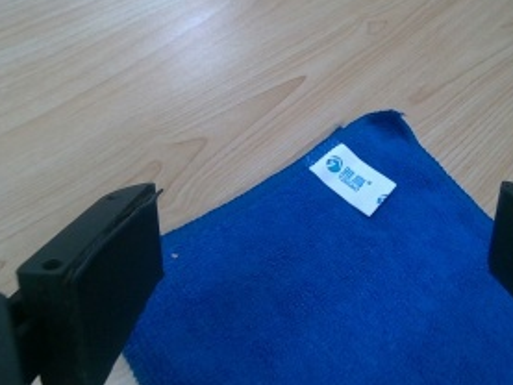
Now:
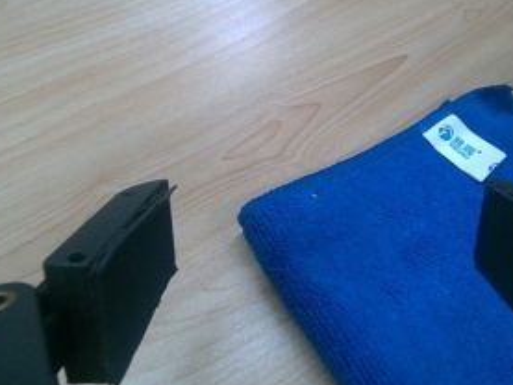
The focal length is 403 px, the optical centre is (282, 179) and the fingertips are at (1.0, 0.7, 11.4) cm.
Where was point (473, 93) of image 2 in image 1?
[363, 119]
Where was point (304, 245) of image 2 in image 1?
[159, 315]
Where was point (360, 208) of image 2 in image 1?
[233, 260]
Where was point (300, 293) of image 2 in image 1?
[149, 375]
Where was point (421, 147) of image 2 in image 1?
[307, 182]
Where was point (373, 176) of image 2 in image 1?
[251, 221]
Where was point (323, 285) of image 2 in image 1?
[175, 363]
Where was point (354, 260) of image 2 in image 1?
[221, 322]
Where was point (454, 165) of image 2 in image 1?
[343, 199]
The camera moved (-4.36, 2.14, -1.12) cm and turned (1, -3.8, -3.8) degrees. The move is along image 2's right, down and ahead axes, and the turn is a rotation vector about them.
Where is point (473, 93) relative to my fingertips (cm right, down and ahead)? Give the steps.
Match in image 1: (363, 119)
Lens distortion: small
Corrected for the turn = (363, 119) rotated by (-1, 3.8, 3.8) degrees = (395, 132)
Shift in x = 395 - 473 = -78 px
Pixels from centre = 395 - 282 = 113 px
Depth = (focal length * move right - pixels from centre * move ahead) / shift = (403 * (-4.36) - 113 * (-1.12)) / (-78) = (-1757.08 - (-126.56)) / (-78) = -1630.52 / (-78) = 20.9 cm
Right of the camera = (x - centre x) * depth / focal length = (473 - 282) * 20.9 / 403 = 9.9 cm
Down from the camera = (y - centre y) * depth / focal length = (93 - 179) * 20.9 / 403 = -4.5 cm
Offset = (right, down, depth) - fingertips = (9.9, -4.5, 20.9) - (1.0, 0.7, 11.4) = (8.9, -5.2, 9.5) cm
Would the fingertips close on that exact spot? no
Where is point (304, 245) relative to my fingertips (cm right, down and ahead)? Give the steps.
Match in image 1: (159, 315)
Lens distortion: small
Corrected for the turn = (159, 315) rotated by (-1, 3.8, 3.8) degrees = (178, 313)
Shift in x = 178 - 304 = -126 px
Pixels from centre = 178 - 282 = -104 px
Depth = (focal length * move right - pixels from centre * move ahead) / shift = (403 * (-4.36) - (-104) * (-1.12)) / (-126) = (-1757.08 - 116.48) / (-126) = -1873.56 / (-126) = 14.9 cm
Right of the camera = (x - centre x) * depth / focal length = (304 - 282) * 14.9 / 403 = 0.8 cm
Down from the camera = (y - centre y) * depth / focal length = (245 - 179) * 14.9 / 403 = 2.4 cm
Offset = (right, down, depth) - fingertips = (0.8, 2.4, 14.9) - (1.0, 0.7, 11.4) = (-0.2, 1.7, 3.5) cm
Would the fingertips close on that exact spot? no
